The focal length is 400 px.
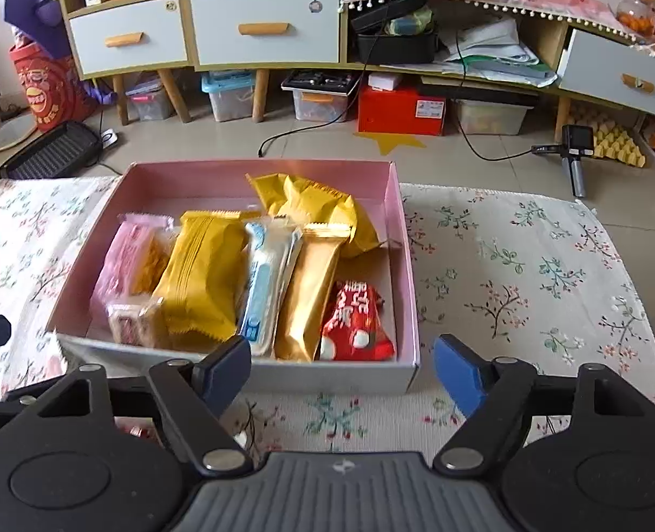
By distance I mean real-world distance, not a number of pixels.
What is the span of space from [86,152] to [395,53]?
2.926 ft

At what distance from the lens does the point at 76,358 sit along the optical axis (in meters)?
0.224

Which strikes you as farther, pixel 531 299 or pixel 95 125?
pixel 95 125

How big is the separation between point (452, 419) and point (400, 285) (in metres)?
0.101

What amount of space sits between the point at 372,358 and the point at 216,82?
100.3 cm

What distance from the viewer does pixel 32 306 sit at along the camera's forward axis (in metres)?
0.303

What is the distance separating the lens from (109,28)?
83.1cm

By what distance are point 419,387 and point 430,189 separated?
21.4cm

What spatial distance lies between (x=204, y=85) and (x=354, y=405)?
40.28 inches

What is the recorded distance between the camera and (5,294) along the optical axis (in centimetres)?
31.0

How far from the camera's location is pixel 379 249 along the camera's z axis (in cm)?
33.9

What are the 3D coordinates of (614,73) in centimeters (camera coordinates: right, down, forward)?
(73.8, -48.9, 75.5)

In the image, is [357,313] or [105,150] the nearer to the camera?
[357,313]

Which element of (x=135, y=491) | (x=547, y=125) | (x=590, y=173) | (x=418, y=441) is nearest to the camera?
(x=135, y=491)

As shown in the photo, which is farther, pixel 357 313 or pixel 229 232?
pixel 229 232

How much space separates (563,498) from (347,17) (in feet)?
3.213

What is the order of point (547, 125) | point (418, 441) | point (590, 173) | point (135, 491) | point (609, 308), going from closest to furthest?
point (135, 491) → point (418, 441) → point (609, 308) → point (590, 173) → point (547, 125)

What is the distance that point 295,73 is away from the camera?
98.9 centimetres

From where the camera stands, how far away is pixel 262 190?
316 mm

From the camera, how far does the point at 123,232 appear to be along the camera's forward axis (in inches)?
11.53

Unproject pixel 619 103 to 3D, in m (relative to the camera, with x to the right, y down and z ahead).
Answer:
(0.789, -0.433, 0.815)

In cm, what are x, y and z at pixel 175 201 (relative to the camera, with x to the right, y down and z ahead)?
(-15.1, -6.3, 37.6)

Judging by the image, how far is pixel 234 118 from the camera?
1.101m
